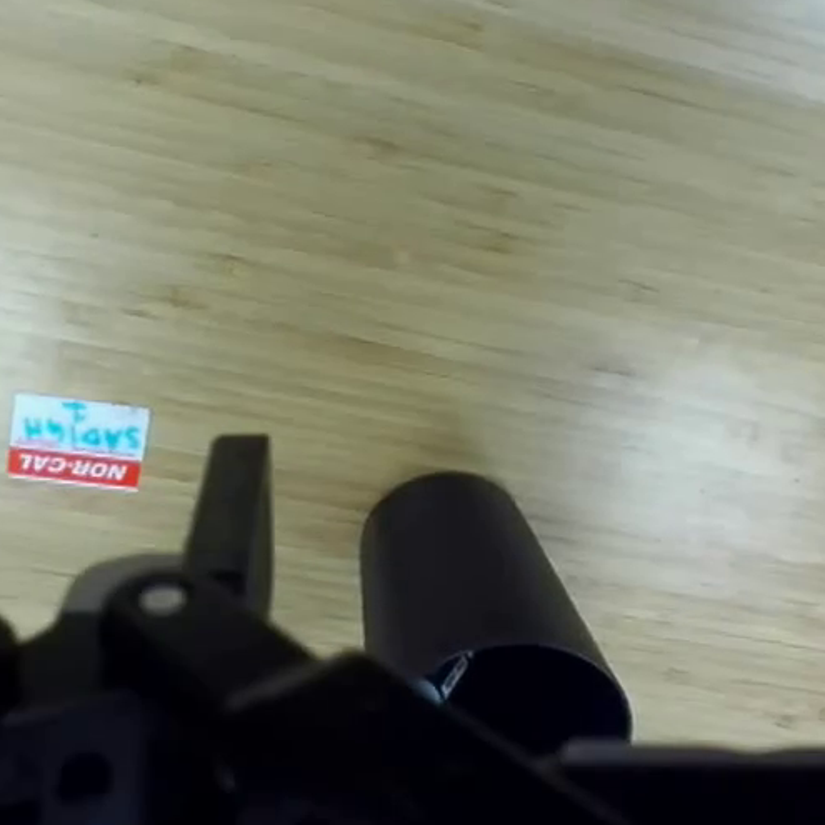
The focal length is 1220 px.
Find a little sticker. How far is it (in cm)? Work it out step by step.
Location: (74, 437)
Endpoints: (11, 434), (143, 450)
Size in pixels = sqrt((143 - 11)**2 + (450 - 434)**2) = 133 px
Real size ~ 5.1 cm
Distance = focal length * real size / size in pixels = 1220 * 5.1 / 133 = 46.8 cm
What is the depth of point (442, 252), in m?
0.461
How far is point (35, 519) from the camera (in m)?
0.489
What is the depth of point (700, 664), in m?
0.562
